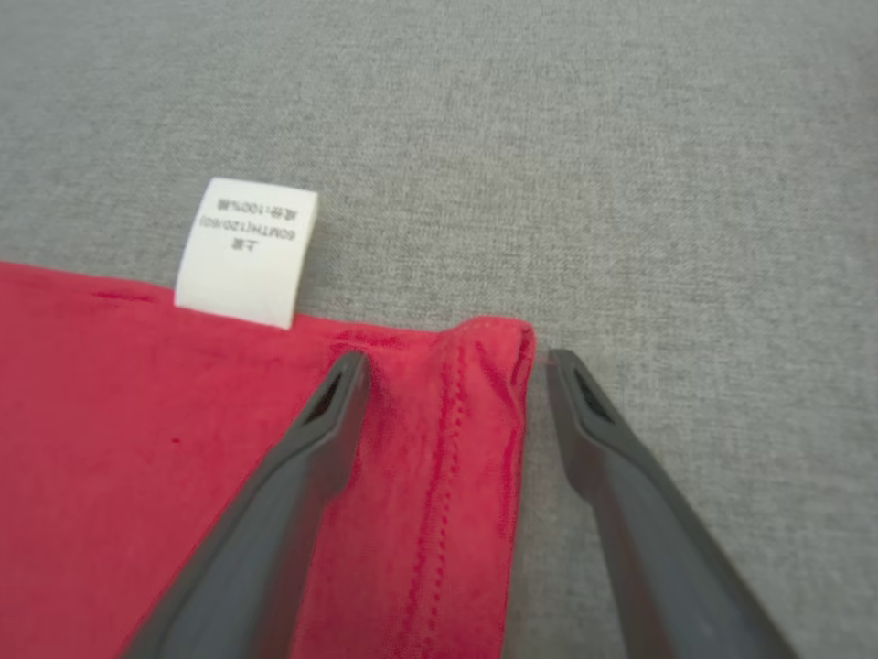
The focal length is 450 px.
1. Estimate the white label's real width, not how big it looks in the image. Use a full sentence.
Side to side, the width of the white label is about 2.7 cm.
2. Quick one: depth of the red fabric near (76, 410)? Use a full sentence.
The red fabric near (76, 410) appears at a camera distance of 10.0 cm.
